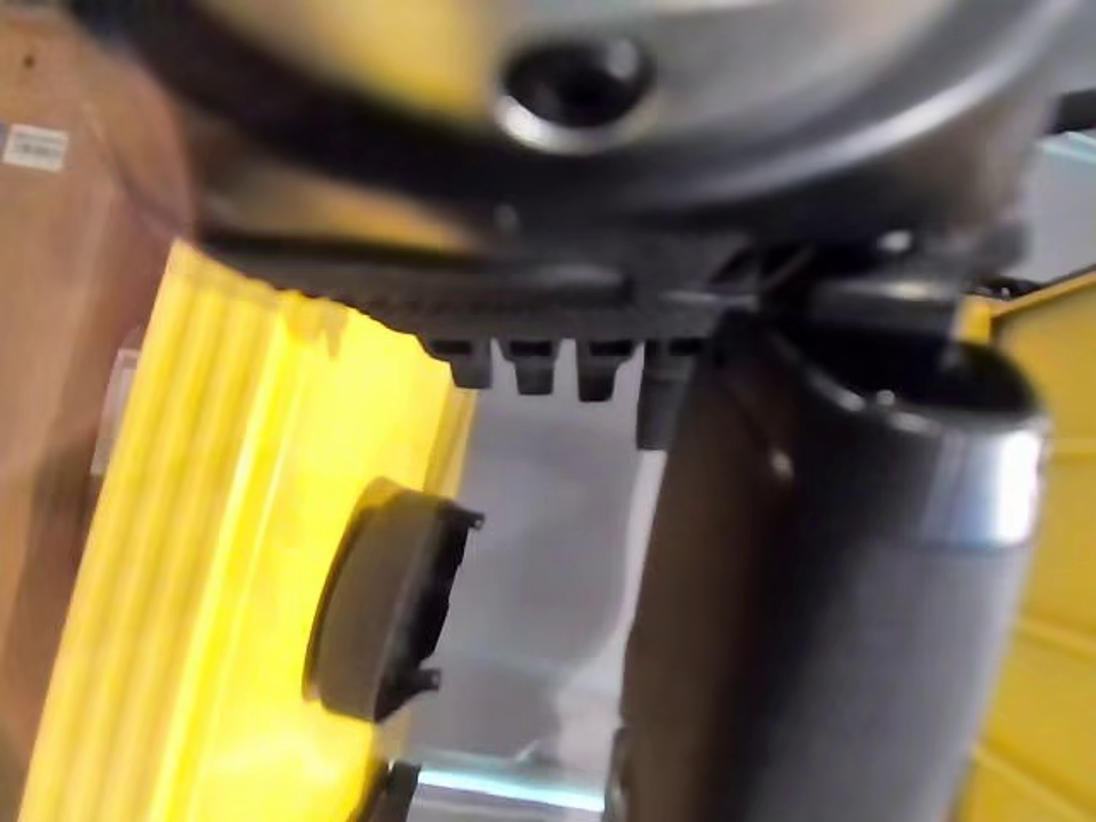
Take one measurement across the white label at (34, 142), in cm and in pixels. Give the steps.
Physical size ≈ 2.8 cm
Edge pixels: (29, 169), (37, 127)
Apparent size = √((37 − 29)² + (169 − 127)²) = 43 px
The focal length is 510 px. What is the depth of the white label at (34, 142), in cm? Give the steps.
Depth = focal length × physical size / apparent size = 510 × 2.8 / 43 = 33.2 cm
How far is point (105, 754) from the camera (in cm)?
16.2
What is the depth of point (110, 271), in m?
0.34
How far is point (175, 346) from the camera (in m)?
0.16
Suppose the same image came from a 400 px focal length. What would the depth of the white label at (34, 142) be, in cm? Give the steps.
Depth = focal length × physical size / apparent size = 400 × 2.8 / 43 = 26.0 cm
